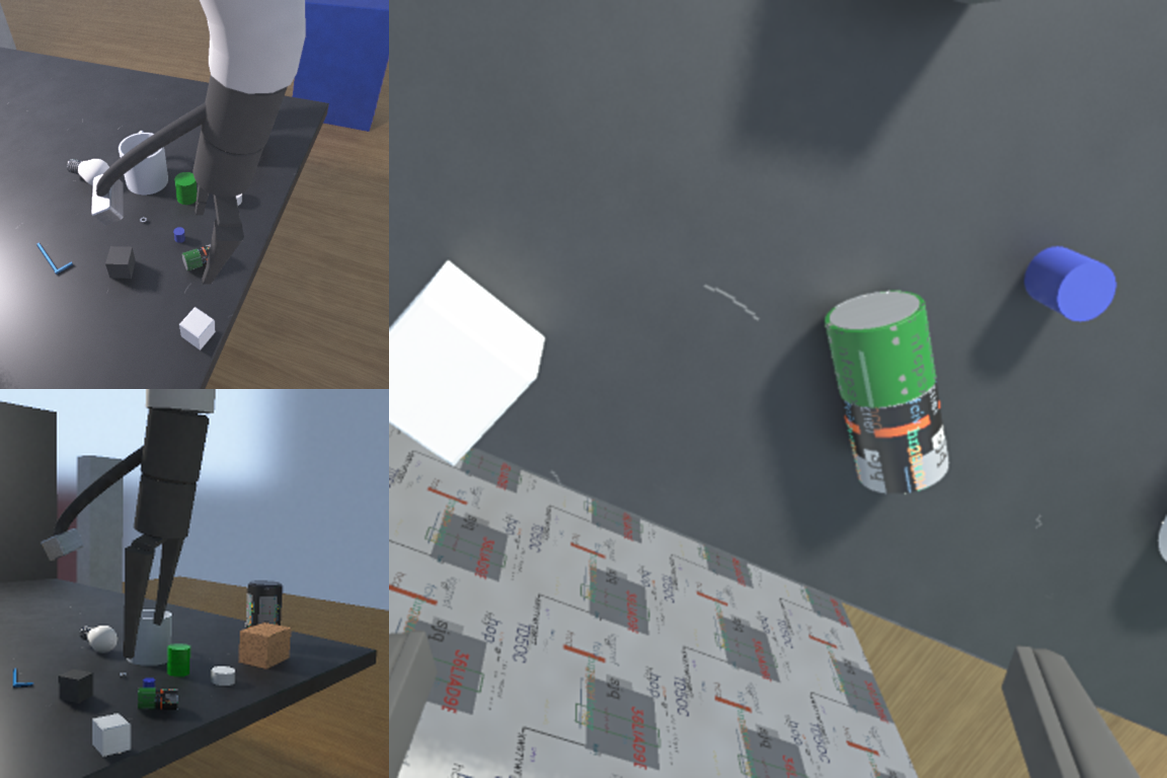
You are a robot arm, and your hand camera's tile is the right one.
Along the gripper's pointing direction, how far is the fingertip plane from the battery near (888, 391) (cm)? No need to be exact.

approximately 9 cm

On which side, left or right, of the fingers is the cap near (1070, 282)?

right

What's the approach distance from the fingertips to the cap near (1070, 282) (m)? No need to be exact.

approximately 0.11 m

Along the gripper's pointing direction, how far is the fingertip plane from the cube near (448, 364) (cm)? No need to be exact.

approximately 7 cm

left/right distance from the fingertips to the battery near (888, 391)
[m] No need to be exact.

right 0.04 m

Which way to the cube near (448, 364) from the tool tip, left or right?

left

